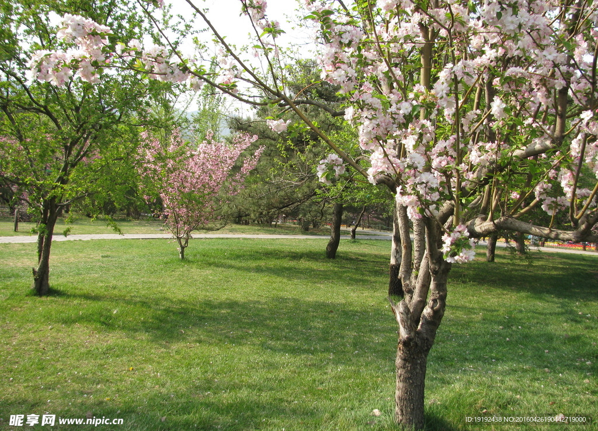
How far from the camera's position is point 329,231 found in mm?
32219

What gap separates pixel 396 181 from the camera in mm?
2666

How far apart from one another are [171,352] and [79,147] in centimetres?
479

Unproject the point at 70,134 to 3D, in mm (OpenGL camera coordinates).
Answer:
(-3920, 1395, -6832)

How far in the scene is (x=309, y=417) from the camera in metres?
3.56

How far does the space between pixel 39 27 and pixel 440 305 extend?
7.76 meters

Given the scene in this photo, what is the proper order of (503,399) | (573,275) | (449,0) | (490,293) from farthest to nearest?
(573,275) > (490,293) > (503,399) > (449,0)

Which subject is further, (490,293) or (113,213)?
(113,213)

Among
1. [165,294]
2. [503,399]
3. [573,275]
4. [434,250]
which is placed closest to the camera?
[434,250]

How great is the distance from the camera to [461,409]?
3580mm

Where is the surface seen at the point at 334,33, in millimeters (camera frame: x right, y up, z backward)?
(235, 1210, -2639)

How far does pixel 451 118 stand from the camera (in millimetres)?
3004

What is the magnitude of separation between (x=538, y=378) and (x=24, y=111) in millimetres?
9233

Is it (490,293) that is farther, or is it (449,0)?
(490,293)

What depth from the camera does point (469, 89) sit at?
2.84m

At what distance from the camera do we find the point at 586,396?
3955 millimetres

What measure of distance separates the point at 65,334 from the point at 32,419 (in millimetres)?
2714

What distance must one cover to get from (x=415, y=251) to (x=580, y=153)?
1.46 metres

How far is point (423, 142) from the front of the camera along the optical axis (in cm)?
277

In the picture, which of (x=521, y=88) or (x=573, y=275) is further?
(x=573, y=275)

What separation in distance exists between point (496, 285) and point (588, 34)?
1130 cm

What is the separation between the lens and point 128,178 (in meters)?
7.51

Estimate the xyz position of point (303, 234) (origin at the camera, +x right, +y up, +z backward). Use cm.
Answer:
(31, -134, -2850)
